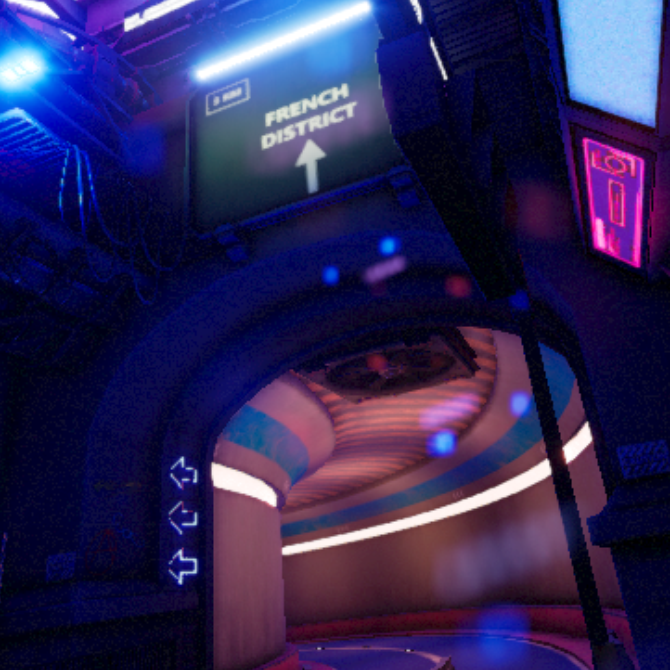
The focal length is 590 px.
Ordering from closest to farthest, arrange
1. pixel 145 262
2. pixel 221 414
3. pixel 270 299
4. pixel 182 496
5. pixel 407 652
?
pixel 145 262 → pixel 270 299 → pixel 182 496 → pixel 221 414 → pixel 407 652

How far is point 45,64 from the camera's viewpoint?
19.3 m

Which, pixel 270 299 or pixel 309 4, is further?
pixel 309 4

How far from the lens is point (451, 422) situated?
3449 cm

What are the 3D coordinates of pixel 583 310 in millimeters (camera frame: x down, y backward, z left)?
(-523, -12278, -5444)

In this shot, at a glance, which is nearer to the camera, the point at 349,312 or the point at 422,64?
the point at 422,64

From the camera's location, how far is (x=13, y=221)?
1486 centimetres

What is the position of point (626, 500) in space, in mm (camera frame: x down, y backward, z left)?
(3096, -10503, -5487)

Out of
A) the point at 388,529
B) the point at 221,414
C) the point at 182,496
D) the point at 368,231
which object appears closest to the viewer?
the point at 368,231

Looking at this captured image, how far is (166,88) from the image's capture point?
26124 millimetres

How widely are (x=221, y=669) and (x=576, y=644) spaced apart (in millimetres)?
14634

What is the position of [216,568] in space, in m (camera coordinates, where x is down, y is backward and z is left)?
(8.22, -21.70, 3.99)

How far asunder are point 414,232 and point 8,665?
14.3 m

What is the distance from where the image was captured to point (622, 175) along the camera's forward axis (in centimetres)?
900

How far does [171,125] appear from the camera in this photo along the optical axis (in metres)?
19.9

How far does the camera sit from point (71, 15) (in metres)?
28.7

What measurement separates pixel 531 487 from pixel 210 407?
20.7 m

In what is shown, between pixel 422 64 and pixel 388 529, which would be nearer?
pixel 422 64

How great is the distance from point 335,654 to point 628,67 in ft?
132

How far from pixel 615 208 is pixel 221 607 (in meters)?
18.6

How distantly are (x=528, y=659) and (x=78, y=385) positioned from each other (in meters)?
20.0

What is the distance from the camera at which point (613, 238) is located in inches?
437

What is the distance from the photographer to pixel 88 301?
1714 centimetres
